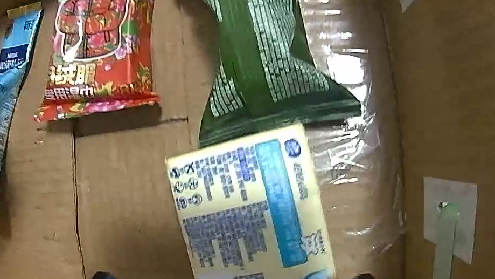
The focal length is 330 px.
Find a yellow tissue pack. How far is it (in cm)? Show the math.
Position in the image: (257, 236)
Opposite edges: (188, 258), (327, 226)
Apparent size = sqrt((327 - 188)**2 + (258 - 226)**2) = 143 px
Real size ~ 6.1 cm
Distance from the camera = focal length * real size / apparent size = 330 * 6.1 / 143 = 14.1 cm
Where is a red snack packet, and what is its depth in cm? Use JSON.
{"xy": [103, 36], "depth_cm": 16.5}
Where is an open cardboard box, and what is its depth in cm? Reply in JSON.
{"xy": [445, 47], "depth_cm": 10.3}
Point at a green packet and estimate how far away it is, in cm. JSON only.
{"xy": [262, 36], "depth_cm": 12.9}
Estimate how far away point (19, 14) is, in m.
0.193
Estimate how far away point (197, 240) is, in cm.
13.9
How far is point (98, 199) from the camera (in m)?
0.197
